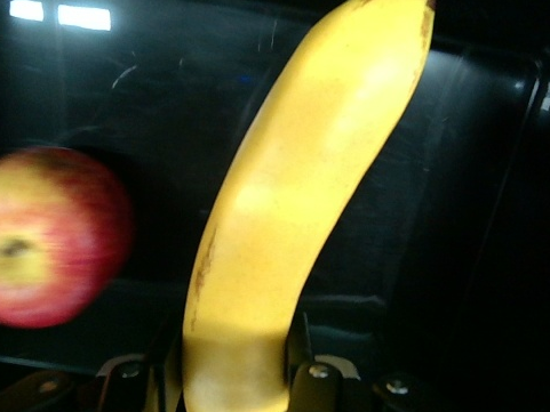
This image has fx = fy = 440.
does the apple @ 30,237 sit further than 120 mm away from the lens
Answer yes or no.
Yes
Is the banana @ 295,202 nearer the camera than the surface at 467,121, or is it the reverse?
The banana @ 295,202
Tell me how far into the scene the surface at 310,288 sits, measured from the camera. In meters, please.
0.250 m
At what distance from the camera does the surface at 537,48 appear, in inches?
8.1 in
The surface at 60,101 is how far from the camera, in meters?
0.211 m
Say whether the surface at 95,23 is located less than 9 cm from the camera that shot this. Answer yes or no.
No
